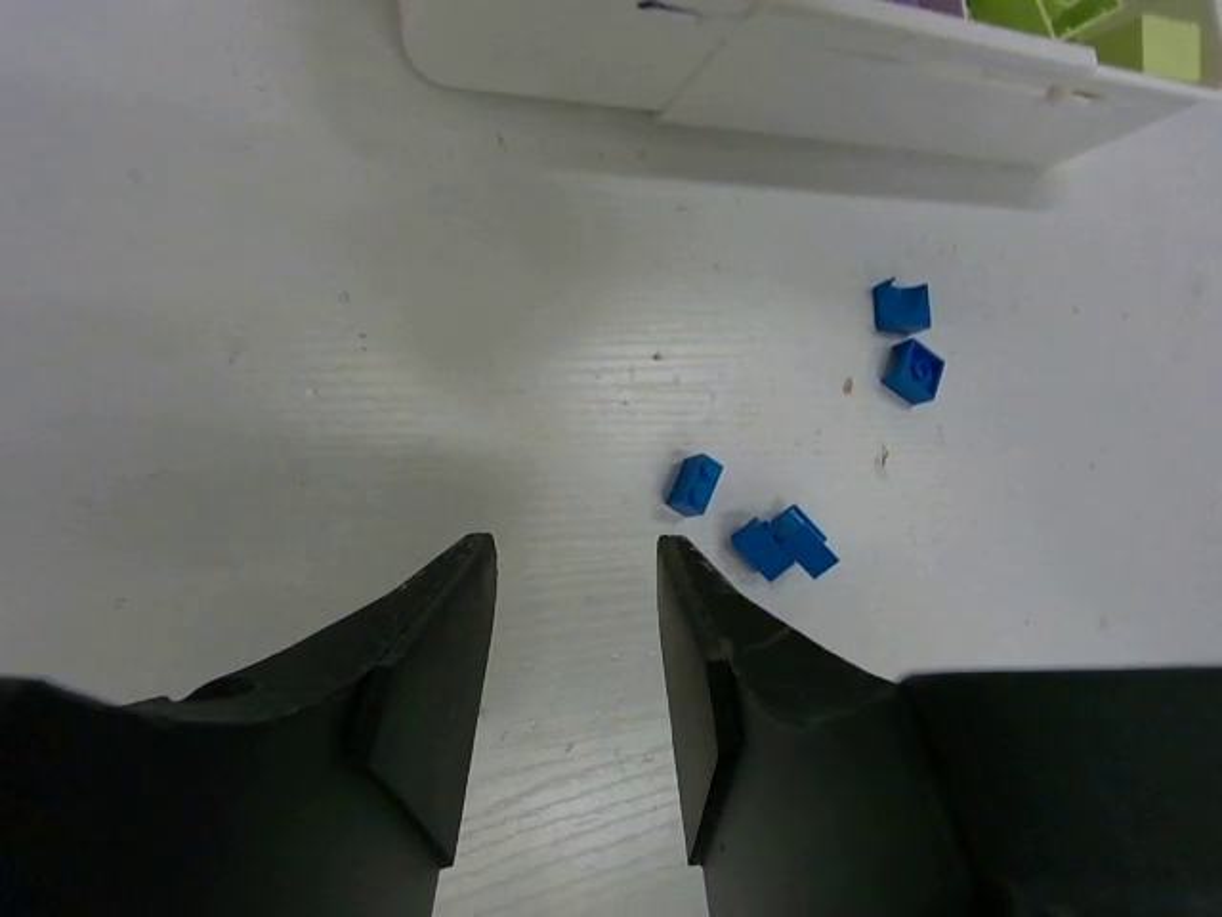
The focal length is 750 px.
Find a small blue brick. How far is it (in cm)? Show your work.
Location: (690, 497)
Endpoints: (682, 514), (707, 454)
Size in pixels = √((707 − 682)² + (514 − 454)²) = 65 px
Real size ≈ 1.8 cm
Distance = focal length × real size ÷ size in pixels = 750 × 1.8 ÷ 65 = 20.8 cm
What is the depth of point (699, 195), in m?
0.230
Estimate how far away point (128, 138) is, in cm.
16.7
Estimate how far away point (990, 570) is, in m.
0.260
